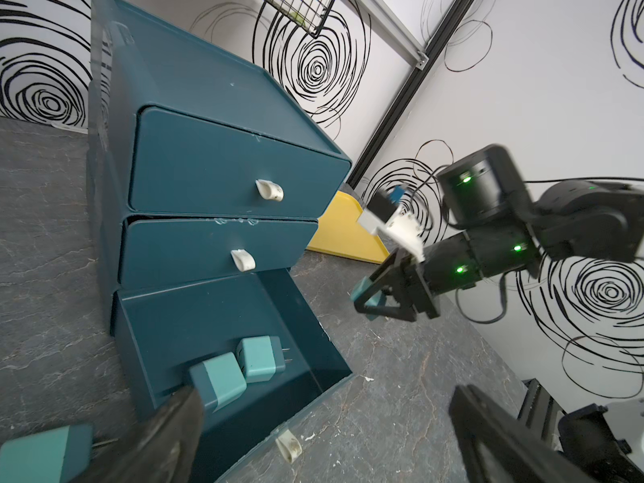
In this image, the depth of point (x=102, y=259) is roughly 26.7 centimeters.
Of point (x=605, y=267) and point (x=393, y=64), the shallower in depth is point (x=605, y=267).
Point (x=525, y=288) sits 63.6 centimeters from the camera.
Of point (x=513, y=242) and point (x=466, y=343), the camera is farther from point (x=466, y=343).
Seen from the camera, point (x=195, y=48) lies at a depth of 28.1 centimeters.
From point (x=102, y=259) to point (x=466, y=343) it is 64.9 centimeters.
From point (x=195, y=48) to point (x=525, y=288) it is 76.8 centimeters.
